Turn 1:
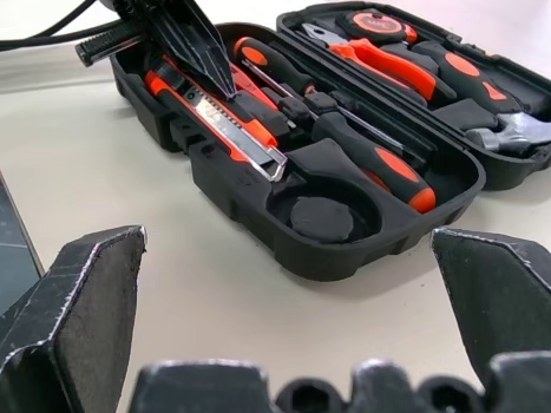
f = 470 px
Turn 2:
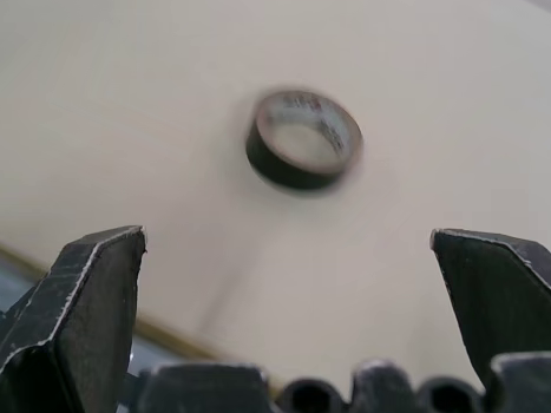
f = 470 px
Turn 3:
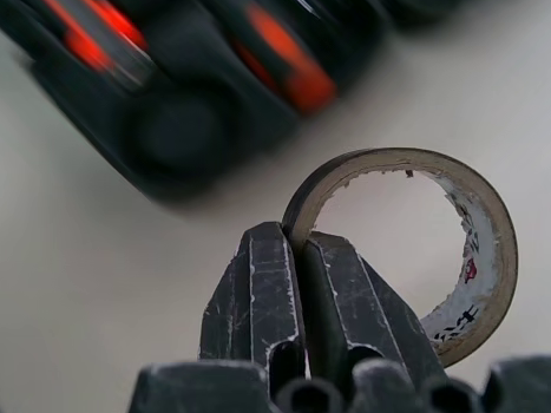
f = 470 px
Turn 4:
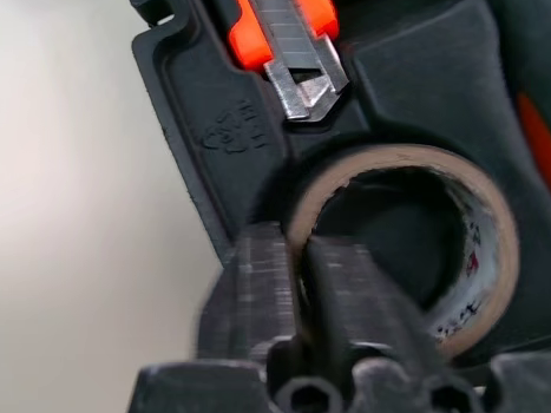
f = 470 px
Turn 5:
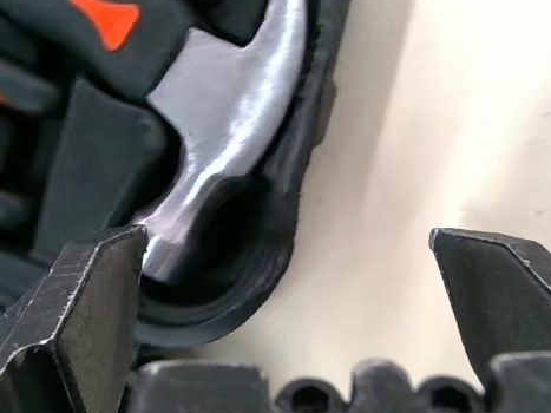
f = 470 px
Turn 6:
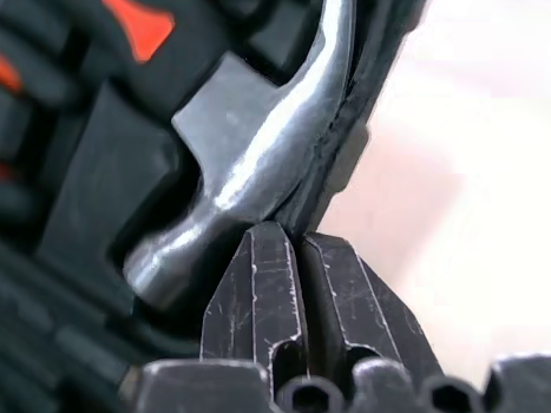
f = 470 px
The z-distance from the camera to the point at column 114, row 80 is 9 centimetres.
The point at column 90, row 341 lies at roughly 9 centimetres from the camera.
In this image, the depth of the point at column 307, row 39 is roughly 9 centimetres.
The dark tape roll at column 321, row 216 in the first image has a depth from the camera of 24 centimetres.
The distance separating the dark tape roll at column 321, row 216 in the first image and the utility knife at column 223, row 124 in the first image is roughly 8 centimetres.
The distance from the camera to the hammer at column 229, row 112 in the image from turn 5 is 12 centimetres.
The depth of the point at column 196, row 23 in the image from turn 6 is 9 centimetres.
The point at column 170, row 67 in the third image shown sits 21 centimetres from the camera.
